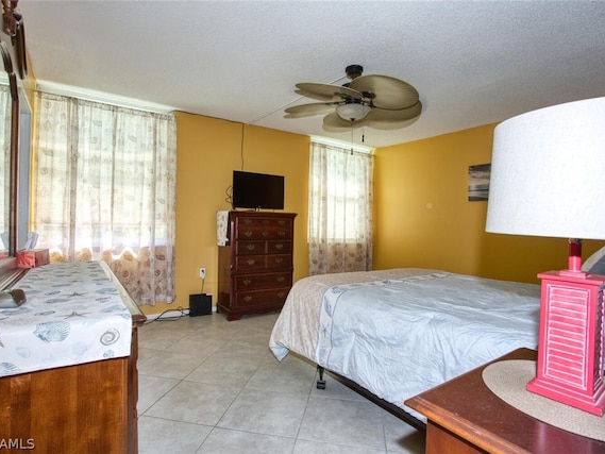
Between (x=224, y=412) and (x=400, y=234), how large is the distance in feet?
12.8

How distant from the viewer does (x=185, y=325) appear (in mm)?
3443

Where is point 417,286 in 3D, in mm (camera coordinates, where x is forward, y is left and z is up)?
(2304, -814, -423)

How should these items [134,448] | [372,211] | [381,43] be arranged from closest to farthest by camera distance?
[134,448], [381,43], [372,211]

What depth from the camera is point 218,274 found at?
13.3 feet

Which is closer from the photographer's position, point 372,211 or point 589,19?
point 589,19

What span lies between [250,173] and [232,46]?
73.0 inches

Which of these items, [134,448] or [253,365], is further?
[253,365]

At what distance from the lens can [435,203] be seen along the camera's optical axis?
4625 mm

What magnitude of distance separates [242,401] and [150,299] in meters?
2.01

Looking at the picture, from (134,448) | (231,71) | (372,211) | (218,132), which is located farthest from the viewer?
(372,211)

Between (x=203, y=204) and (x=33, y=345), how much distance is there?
3.39 m

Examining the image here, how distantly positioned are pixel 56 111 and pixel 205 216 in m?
1.78

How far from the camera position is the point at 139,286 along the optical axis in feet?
11.5

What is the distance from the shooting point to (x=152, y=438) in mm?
1657

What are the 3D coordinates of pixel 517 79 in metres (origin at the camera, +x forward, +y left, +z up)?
(2.76, -1.82, 1.25)

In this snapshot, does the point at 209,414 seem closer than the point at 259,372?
Yes

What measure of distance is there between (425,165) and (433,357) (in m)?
3.75

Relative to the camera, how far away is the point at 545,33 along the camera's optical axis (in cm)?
209

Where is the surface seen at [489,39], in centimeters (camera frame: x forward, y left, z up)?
(218, -125, 125)

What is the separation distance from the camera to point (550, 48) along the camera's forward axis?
2271 millimetres

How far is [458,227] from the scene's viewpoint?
434cm

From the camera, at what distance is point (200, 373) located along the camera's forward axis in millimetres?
2378
